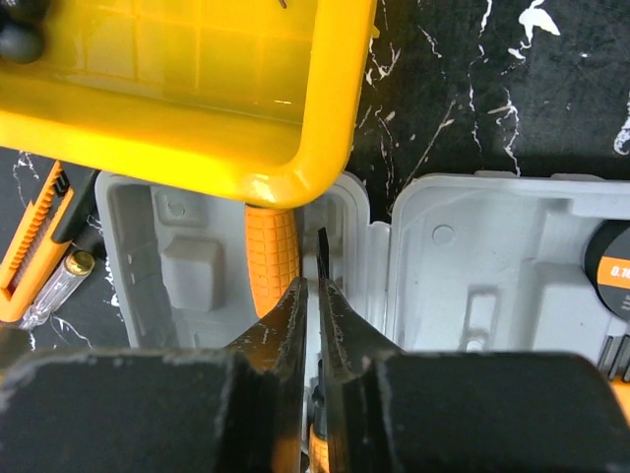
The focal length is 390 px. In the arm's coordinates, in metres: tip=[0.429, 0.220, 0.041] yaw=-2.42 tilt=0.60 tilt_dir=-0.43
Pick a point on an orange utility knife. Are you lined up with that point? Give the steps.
Orange utility knife: at (55, 216)
Going straight down, the gripper lands at: (323, 276)
Error right in the picture ≈ -0.139 m
Error up in the picture ≈ 0.018 m
Picture right, in the arm's axes = (cos(yaw), sin(yaw)) = (cos(-2.42), sin(-2.42)) = (-0.751, -0.661)
Picture up, in the arm's axes = (-sin(yaw), cos(yaw)) = (0.661, -0.751)
Move = error right · picture right + error up · picture up = -0.139 · (-0.751, -0.661) + 0.018 · (0.661, -0.751) = (0.116, 0.078) m
New position = tip + move = (0.429, 0.220) + (0.116, 0.078) = (0.545, 0.298) m
Distance to move = √(0.116² + 0.078²) = 0.140 m
Lined up (within 0.02 m)? 0.140 ≥ 0.02, so no
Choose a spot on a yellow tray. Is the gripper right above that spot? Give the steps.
Yellow tray: at (184, 94)
Going straight down, the gripper lands at: (323, 276)
Error right in the picture ≈ -0.064 m
Error up in the picture ≈ 0.074 m
Picture right, in the arm's axes = (cos(yaw), sin(yaw)) = (cos(-2.42), sin(-2.42)) = (-0.751, -0.661)
Picture up, in the arm's axes = (-sin(yaw), cos(yaw)) = (0.661, -0.751)
Move = error right · picture right + error up · picture up = -0.064 · (-0.751, -0.661) + 0.074 · (0.661, -0.751) = (0.097, -0.013) m
New position = tip + move = (0.429, 0.220) + (0.097, -0.013) = (0.526, 0.207) m
Distance to move = √(0.097² + (-0.013)²) = 0.098 m
Lined up (within 0.02 m)? 0.098 ≥ 0.02, so no
